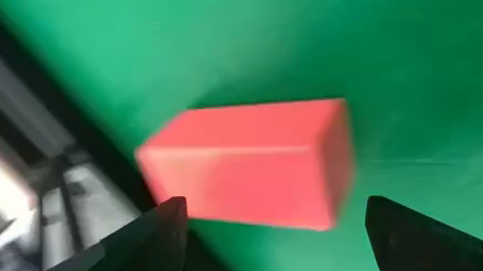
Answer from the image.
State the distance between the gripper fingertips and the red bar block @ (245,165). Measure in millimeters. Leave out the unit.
19
